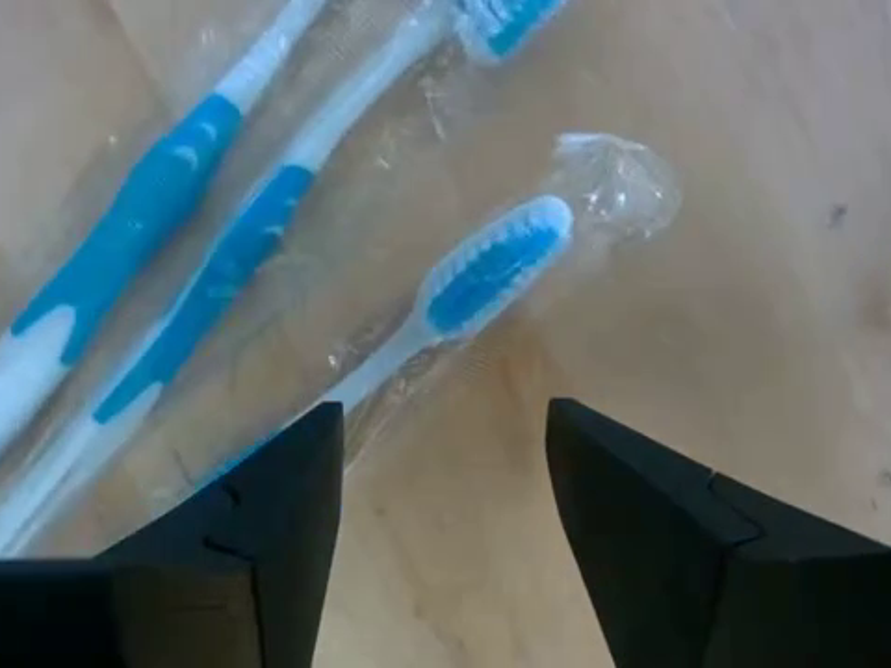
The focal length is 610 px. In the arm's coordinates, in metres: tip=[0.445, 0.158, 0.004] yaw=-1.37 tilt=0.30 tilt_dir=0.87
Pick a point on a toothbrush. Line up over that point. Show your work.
Toothbrush: pixel (17, 377)
Going straight down, the gripper lands at: (461, 423)
Error right in the picture ≈ -0.087 m
Error up in the picture ≈ 0.008 m
Picture right, in the arm's axes = (cos(yaw), sin(yaw)) = (cos(-1.37), sin(-1.37)) = (0.199, -0.980)
Picture up, in the arm's axes = (-sin(yaw), cos(yaw)) = (0.980, 0.199)
Move = error right × picture right + error up × picture up = -0.087 × (0.199, -0.980) + 0.008 × (0.980, 0.199) = (-0.009, 0.087) m
New position = tip + move = (0.445, 0.158) + (-0.009, 0.087) = (0.436, 0.245) m
Length of the move = √((-0.009)² + 0.087²) = 0.087 m
Lined up before moving (within 0.02 m)? 0.087 ≥ 0.02, so no
